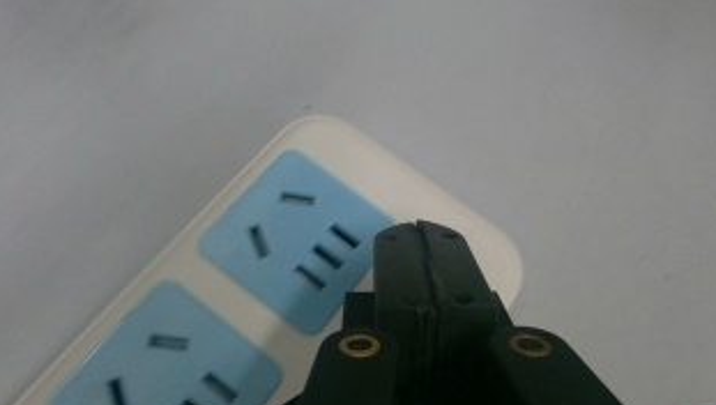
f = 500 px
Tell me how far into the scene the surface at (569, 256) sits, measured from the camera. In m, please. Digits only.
0.153
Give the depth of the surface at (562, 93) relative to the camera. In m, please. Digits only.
0.178
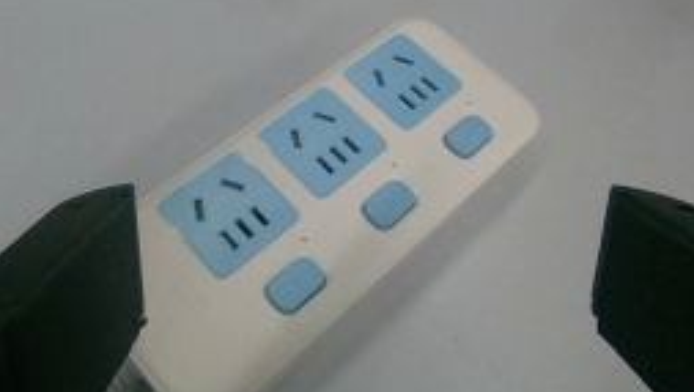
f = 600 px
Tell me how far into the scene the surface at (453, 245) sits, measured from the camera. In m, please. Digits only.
0.232
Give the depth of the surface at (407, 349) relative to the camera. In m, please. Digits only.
0.212
